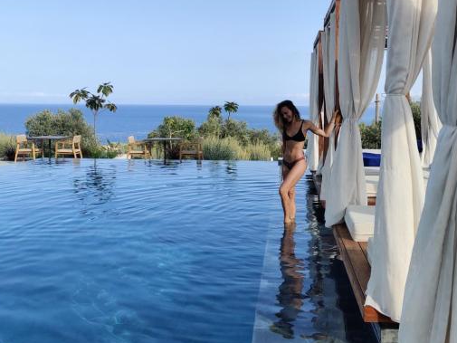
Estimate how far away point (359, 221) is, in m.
4.10
